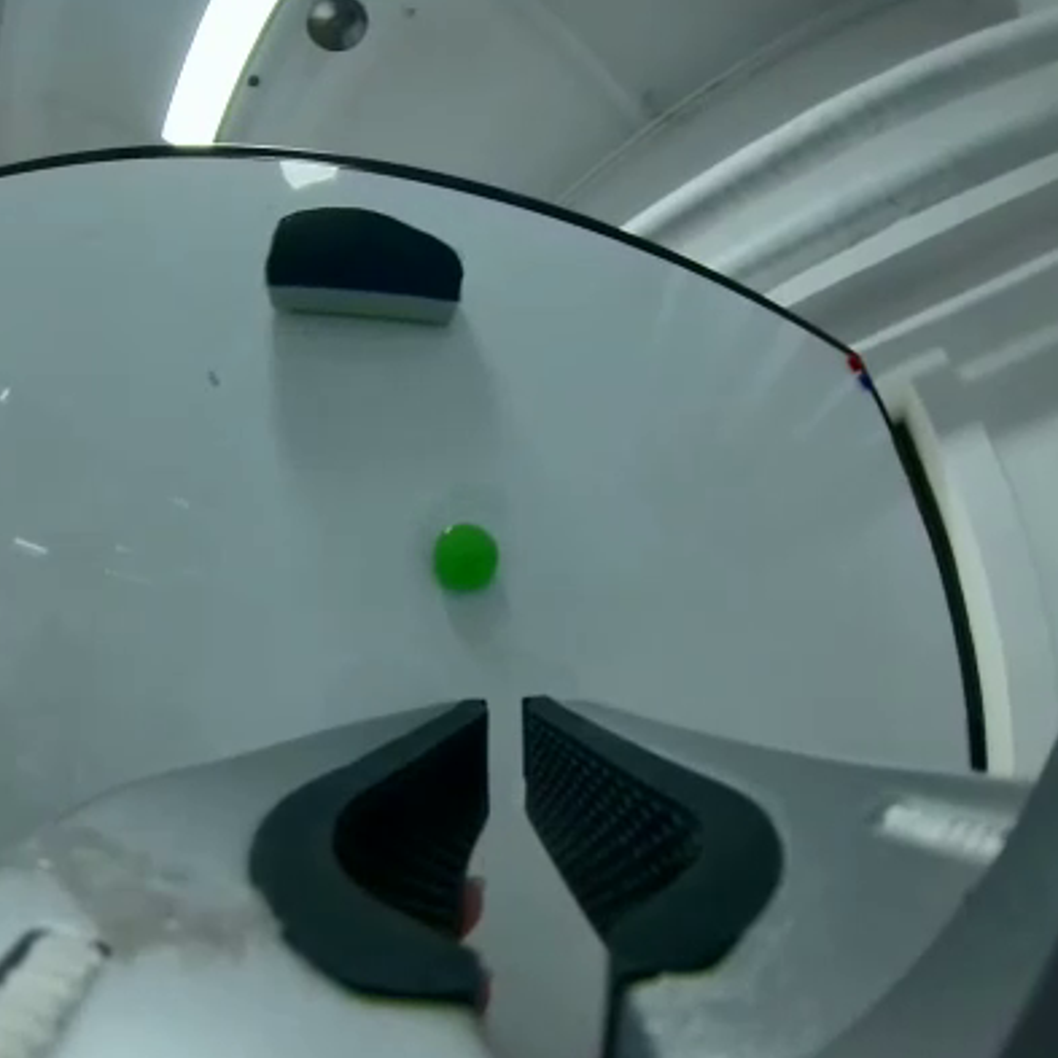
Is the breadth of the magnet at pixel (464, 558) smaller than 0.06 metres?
Yes
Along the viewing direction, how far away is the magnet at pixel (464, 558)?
About 0.176 metres
